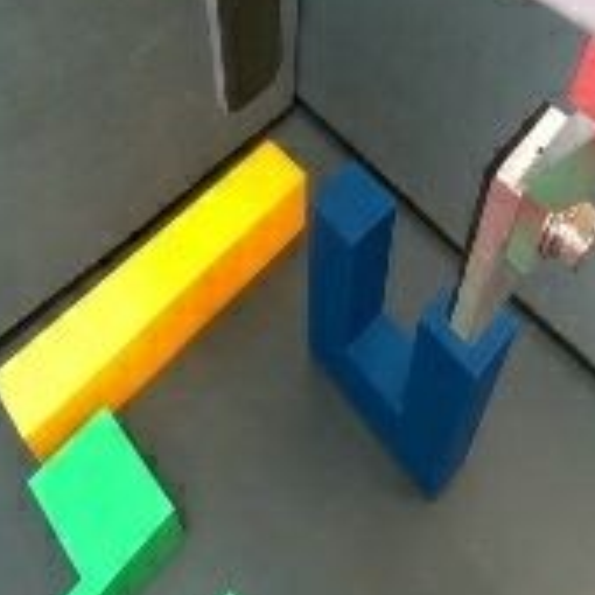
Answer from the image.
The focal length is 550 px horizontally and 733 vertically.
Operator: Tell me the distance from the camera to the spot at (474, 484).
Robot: 0.298 metres.
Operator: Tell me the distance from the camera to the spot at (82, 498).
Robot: 0.268 metres.
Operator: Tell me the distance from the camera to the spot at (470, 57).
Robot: 0.359 metres.
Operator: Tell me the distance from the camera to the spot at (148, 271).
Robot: 0.322 metres.
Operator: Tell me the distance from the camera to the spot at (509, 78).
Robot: 0.345 metres.
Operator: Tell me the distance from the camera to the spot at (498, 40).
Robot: 0.346 metres.
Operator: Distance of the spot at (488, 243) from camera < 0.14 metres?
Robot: Yes.
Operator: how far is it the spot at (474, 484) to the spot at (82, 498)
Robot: 0.203 metres.
